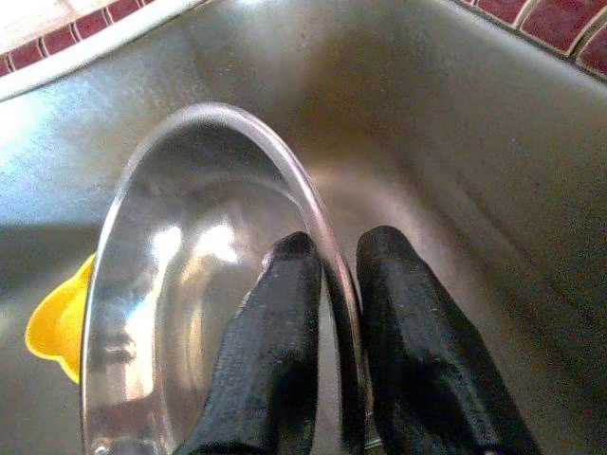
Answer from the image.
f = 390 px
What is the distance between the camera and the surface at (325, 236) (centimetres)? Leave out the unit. 8.4
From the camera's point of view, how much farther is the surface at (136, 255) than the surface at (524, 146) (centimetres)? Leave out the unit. 5.9
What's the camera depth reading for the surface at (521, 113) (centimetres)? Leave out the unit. 12.2
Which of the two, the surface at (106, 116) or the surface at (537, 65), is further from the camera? surface at (106, 116)
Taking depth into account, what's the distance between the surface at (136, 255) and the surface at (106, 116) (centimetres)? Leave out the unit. 8.5
